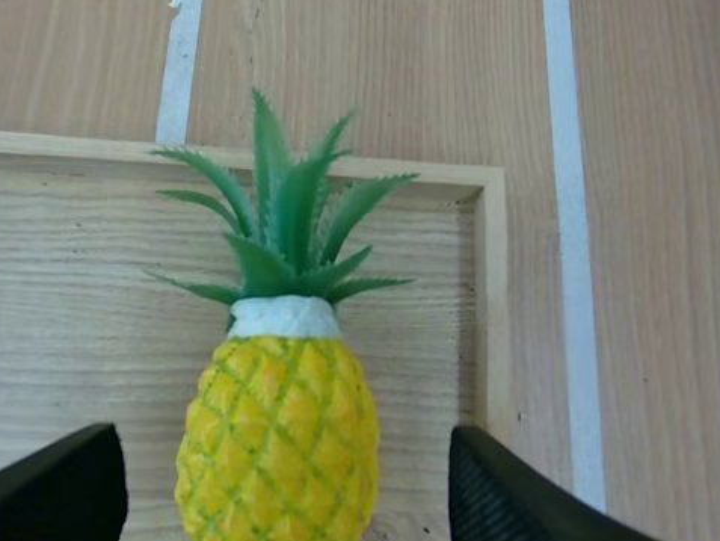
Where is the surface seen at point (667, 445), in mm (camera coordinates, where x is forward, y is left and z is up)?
(215, -114, -65)

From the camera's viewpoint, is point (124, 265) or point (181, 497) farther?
point (124, 265)

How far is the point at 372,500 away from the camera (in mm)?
158

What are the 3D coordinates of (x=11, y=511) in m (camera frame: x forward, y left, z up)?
(0.078, 0.048, -0.033)

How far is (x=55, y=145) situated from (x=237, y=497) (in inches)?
5.65

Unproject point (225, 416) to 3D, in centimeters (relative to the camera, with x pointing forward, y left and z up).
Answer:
(14.9, 3.5, -3.8)

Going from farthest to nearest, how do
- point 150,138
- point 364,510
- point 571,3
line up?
point 571,3
point 150,138
point 364,510

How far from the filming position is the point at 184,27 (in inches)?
9.91

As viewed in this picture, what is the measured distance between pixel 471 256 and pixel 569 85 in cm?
9.5

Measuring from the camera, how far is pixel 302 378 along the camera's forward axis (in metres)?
0.15

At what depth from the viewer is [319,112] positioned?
0.24 metres

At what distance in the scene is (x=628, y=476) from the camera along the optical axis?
211 mm

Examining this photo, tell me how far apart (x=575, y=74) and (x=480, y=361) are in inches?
5.46

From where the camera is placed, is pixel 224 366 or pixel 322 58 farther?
pixel 322 58

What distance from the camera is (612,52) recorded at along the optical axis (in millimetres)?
261

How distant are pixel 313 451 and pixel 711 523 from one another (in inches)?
6.28

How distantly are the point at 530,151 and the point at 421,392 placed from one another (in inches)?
4.37

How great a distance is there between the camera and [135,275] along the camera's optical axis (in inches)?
8.33

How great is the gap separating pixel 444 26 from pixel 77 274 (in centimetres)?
18.3

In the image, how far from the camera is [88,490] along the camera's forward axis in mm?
101

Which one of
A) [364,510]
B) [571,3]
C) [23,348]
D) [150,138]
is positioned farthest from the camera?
[571,3]

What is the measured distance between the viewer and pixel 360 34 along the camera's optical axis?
256mm

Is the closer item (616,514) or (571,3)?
(616,514)
